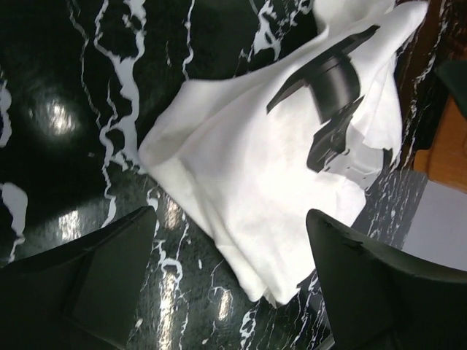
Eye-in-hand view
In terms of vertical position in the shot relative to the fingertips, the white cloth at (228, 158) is further up.
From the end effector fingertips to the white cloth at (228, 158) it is 1.4 inches.
